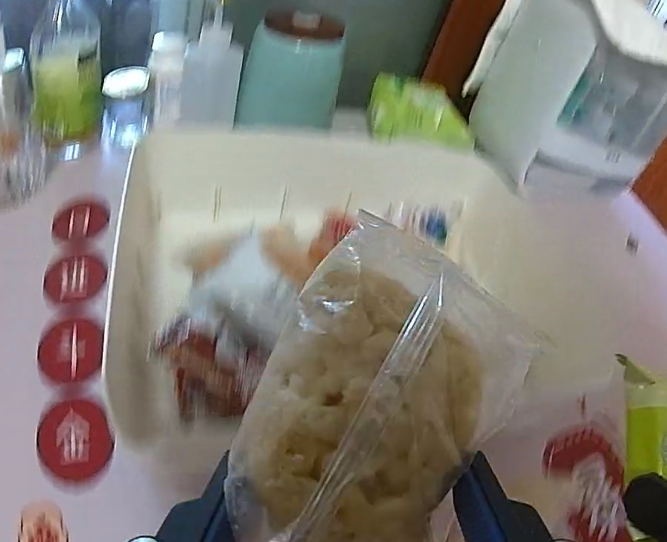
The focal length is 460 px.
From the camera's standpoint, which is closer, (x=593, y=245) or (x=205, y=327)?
(x=205, y=327)

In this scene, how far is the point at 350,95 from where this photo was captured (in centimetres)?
62.9

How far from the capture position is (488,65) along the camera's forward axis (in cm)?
54.6

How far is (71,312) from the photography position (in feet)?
1.00

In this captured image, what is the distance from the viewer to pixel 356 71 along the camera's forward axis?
1.989 ft

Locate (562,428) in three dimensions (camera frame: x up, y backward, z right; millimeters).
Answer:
(-127, -334, 194)

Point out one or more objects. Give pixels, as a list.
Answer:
- glass (4, 170)

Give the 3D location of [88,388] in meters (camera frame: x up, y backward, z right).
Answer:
(-0.073, -0.269, -0.166)

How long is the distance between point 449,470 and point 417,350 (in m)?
0.03

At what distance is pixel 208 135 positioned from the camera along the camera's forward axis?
341 millimetres

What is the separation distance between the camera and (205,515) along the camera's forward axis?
0.263ft

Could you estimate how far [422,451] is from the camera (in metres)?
0.10

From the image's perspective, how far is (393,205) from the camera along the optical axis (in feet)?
1.42

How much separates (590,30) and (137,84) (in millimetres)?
481

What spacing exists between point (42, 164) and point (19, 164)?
2.6 centimetres

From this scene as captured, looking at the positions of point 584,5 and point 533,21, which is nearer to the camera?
point 584,5

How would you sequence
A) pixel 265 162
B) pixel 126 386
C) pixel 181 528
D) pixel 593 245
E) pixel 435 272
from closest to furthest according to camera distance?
pixel 181 528, pixel 435 272, pixel 126 386, pixel 265 162, pixel 593 245

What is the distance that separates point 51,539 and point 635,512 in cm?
29.2
